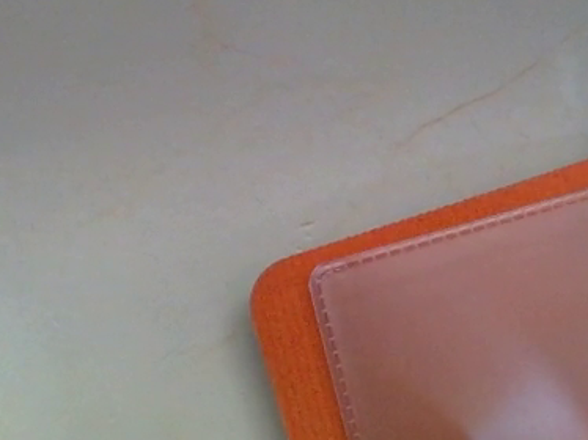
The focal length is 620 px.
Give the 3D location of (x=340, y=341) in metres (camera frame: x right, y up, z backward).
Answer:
(0.007, -0.019, -0.095)

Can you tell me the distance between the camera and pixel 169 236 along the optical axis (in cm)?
9.9

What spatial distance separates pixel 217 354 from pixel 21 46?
0.192ft

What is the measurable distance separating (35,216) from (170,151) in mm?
24

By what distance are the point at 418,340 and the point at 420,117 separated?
0.037m

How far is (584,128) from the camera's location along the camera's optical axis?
0.110 metres

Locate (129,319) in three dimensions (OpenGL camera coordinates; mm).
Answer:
(-26, -16, -97)

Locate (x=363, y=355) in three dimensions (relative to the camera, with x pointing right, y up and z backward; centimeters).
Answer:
(1.1, -2.1, -9.5)

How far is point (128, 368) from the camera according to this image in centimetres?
9.6

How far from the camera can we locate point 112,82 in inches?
3.97

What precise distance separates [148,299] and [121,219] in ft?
0.044

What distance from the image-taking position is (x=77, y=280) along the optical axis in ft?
0.316

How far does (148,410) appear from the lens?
9.5cm

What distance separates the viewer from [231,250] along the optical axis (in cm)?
10.0

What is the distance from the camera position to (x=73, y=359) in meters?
0.095

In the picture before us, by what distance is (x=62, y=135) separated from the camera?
0.099 metres

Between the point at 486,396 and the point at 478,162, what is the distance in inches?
1.53

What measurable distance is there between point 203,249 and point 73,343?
0.026m
